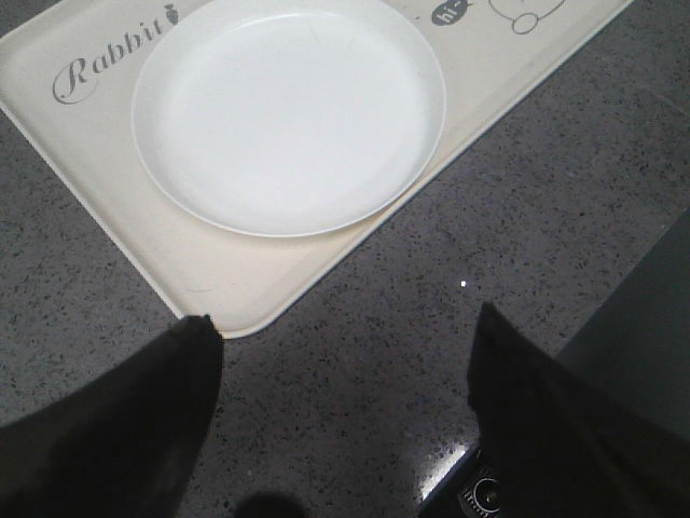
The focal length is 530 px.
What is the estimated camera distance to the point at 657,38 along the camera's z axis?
0.354 metres

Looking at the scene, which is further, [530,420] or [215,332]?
[215,332]

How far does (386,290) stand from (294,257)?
0.054 meters

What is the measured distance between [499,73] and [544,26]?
0.053m

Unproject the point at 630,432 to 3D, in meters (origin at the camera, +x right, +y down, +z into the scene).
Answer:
(0.038, 0.027, 0.072)

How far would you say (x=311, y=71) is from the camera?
34.5cm

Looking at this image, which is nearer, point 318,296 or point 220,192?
point 318,296

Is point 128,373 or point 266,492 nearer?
point 128,373

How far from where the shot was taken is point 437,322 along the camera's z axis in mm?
278

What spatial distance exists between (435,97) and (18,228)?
25.4cm

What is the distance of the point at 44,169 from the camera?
12.72 inches

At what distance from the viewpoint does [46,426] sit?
0.231ft

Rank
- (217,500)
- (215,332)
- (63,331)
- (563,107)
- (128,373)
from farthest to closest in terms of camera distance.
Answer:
1. (563,107)
2. (63,331)
3. (217,500)
4. (215,332)
5. (128,373)

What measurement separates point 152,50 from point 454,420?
277mm

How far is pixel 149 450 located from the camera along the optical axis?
85 millimetres

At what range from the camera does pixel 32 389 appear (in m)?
0.268

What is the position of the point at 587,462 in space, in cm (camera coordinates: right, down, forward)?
(3.3, 3.1, 7.2)

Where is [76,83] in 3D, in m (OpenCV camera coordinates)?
(-0.176, -0.099, 0.348)

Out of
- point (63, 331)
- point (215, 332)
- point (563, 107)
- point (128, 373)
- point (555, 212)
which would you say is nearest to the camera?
point (128, 373)

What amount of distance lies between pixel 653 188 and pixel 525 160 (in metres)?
0.073

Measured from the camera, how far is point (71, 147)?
0.327 m

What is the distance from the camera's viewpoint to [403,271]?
0.290m

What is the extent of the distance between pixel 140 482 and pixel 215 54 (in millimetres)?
314
